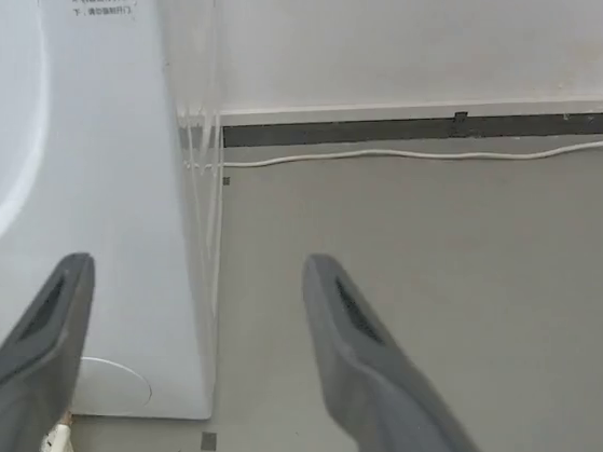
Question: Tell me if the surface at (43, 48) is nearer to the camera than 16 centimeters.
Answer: No

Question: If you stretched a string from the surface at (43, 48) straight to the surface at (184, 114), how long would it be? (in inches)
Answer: They're about 3.8 inches apart.

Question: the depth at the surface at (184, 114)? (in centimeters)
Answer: Around 33.1 centimeters.

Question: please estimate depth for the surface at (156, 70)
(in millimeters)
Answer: Roughly 274 millimeters.

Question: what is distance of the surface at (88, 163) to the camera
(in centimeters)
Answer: Roughly 30.9 centimeters.

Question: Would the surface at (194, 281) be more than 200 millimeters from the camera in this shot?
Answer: Yes

